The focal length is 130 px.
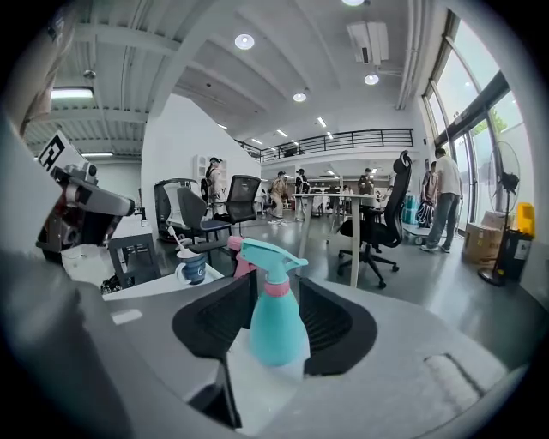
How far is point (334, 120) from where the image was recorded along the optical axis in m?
5.06

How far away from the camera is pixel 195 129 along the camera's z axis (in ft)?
9.32

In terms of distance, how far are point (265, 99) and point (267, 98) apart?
102 millimetres

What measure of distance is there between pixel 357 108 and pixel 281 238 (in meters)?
6.39

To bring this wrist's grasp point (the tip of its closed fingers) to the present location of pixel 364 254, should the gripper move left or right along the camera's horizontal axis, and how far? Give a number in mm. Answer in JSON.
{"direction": "right", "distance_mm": 894}

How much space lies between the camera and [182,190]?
104.0 centimetres

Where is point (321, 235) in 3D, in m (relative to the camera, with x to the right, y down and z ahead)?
(0.358, 0.135, 0.959)

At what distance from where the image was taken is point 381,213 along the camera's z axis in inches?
32.01

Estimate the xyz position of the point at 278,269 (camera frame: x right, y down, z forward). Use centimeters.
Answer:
(0.4, 5.7, 13.8)

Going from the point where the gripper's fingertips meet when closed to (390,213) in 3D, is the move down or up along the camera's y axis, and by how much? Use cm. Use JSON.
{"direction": "up", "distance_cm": 8.4}

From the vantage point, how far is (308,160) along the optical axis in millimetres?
5472

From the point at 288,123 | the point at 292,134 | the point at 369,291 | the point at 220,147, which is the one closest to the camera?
the point at 369,291

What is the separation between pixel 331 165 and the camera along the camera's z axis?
18.541ft

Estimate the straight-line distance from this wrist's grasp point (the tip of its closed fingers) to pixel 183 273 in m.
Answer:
0.32

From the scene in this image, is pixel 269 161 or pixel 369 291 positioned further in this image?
pixel 269 161

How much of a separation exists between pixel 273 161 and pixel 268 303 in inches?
274.02

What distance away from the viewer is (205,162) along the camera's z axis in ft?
10.41

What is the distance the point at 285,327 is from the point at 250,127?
366.51 inches

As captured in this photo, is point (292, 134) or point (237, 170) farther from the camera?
point (292, 134)

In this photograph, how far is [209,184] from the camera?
7.789 ft

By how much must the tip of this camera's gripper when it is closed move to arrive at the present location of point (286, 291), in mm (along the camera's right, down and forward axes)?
(21, 36, 36)

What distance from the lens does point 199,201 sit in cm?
102.6

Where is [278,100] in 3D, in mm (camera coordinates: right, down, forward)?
(182, -5637, 4988)

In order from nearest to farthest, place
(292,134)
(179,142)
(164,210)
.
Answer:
(164,210) → (179,142) → (292,134)

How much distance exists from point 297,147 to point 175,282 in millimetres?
6996

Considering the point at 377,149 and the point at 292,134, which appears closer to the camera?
the point at 377,149

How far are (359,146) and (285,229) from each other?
189.90 inches
